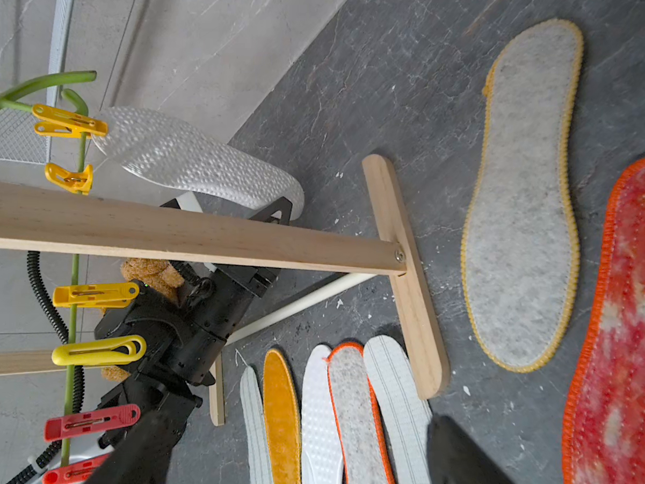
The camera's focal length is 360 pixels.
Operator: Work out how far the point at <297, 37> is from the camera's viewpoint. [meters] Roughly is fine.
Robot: 0.52 meters
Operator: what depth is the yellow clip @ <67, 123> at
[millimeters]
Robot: 302 millimeters
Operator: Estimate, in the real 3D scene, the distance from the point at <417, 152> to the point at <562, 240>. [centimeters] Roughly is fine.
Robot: 15 centimeters
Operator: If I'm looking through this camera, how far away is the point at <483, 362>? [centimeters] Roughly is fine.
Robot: 29 centimeters
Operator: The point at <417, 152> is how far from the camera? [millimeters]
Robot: 355 millimeters
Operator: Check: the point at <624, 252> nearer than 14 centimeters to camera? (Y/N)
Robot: N
